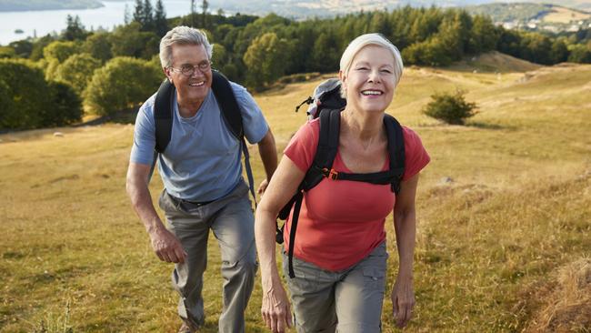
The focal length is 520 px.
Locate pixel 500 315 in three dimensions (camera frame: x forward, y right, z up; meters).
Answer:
(5.15, 2.03, -1.47)

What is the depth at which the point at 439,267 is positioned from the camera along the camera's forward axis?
6777 mm

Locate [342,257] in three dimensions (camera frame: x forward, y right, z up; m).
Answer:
(3.57, 0.32, -0.62)

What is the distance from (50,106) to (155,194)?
54492 millimetres

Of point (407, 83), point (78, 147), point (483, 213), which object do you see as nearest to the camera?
point (483, 213)

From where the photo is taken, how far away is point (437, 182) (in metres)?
17.8

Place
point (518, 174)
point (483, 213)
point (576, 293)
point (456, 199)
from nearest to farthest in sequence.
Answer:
point (576, 293) → point (483, 213) → point (456, 199) → point (518, 174)

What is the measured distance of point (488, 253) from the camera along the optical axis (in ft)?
22.6

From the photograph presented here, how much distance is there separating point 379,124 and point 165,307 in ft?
12.7

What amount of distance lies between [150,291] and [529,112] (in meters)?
37.0

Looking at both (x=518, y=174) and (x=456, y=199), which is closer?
(x=456, y=199)

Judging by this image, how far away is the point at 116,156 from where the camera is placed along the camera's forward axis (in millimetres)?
33531

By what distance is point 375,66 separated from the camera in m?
3.16

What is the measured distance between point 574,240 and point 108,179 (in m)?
23.3

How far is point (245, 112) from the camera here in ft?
16.7

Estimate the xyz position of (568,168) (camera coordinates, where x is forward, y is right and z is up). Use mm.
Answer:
(17266, 9080, -76)

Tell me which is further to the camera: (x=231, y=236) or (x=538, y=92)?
(x=538, y=92)

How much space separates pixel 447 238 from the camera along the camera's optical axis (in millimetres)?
7855

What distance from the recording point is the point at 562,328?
180 inches

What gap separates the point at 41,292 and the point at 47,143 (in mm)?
46191

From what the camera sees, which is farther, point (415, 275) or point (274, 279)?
point (415, 275)

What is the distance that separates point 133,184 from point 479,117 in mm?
36879

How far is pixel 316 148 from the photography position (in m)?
3.21
